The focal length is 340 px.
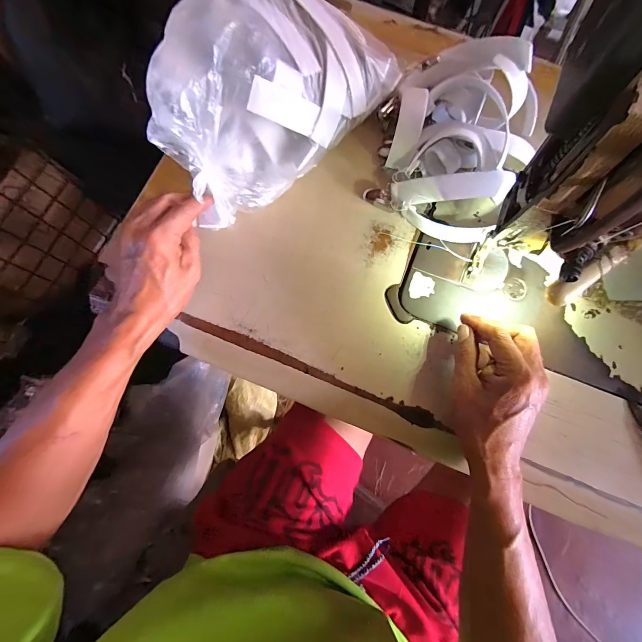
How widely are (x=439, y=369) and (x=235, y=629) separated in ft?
0.89

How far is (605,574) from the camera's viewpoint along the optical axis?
895mm

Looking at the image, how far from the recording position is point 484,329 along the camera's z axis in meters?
0.29

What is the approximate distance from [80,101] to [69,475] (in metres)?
0.56

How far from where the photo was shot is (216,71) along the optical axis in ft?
0.86

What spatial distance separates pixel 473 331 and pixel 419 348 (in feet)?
0.19

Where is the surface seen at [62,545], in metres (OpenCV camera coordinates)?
(-0.488, 0.427, 0.662)

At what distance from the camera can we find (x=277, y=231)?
0.37 metres

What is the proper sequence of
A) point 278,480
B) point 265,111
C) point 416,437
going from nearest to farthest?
1. point 265,111
2. point 416,437
3. point 278,480

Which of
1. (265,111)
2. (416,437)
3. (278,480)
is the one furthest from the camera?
(278,480)

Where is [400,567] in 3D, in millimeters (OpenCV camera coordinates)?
(102, 312, 412)

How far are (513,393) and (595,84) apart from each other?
0.651 feet

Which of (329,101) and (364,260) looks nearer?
(329,101)

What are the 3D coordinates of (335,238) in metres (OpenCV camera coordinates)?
(0.017, -0.088, 0.366)

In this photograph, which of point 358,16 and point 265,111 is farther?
point 358,16

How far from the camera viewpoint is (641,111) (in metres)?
0.14

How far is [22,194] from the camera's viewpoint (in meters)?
0.73

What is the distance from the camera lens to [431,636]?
0.39 meters

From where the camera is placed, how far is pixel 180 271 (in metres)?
0.31

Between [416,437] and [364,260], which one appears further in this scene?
[364,260]

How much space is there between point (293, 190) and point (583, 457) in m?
0.40

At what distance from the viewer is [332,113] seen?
319 millimetres

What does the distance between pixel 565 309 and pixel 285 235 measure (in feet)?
1.01
